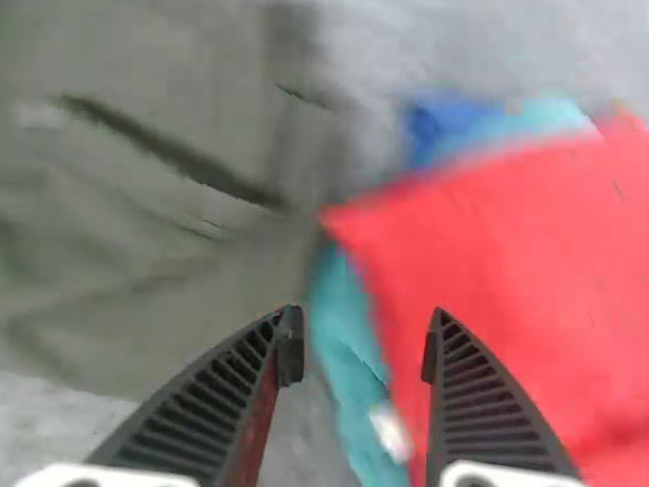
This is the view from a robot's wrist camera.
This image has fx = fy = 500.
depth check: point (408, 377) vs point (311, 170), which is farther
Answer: Point (311, 170).
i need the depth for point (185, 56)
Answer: 8.4 in.
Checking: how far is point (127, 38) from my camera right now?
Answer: 8.2 in.
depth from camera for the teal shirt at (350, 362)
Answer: 8.2 in.
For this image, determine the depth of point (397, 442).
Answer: 7.4 in.
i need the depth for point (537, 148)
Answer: 7.5 in.
